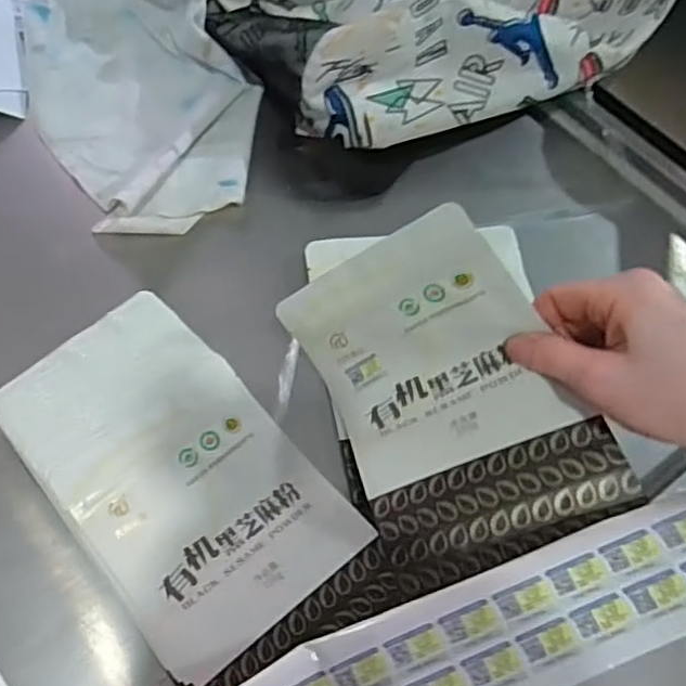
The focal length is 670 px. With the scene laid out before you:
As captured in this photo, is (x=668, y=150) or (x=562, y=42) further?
(x=668, y=150)

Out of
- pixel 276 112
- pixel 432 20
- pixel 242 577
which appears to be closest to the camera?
pixel 242 577

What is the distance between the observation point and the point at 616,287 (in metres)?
0.381

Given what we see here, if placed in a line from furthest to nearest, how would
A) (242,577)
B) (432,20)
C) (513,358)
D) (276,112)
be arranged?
(276,112)
(432,20)
(513,358)
(242,577)

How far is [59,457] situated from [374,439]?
0.201m

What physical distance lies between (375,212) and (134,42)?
0.277m

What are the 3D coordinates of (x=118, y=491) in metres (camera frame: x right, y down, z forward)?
(-0.140, 0.092, 0.386)

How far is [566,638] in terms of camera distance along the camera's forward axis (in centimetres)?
32.2

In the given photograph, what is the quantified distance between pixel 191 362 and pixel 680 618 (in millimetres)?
292

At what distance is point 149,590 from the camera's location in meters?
0.367

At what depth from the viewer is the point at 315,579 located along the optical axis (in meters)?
0.379

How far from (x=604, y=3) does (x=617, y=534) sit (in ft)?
1.390

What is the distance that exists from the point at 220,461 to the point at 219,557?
60 mm

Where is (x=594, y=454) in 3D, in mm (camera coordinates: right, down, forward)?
(129, 63, 393)

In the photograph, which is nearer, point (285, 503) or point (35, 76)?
point (285, 503)

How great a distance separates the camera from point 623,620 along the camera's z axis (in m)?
0.329

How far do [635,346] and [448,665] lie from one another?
18.0 cm

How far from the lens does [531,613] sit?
32.4 centimetres

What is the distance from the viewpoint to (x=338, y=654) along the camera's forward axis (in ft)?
1.023

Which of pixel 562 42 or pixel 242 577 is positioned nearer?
pixel 242 577

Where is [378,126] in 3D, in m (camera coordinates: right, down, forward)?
(0.019, -0.162, 0.536)

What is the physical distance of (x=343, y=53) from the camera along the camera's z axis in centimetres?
50.4

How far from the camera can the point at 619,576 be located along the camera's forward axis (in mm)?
336
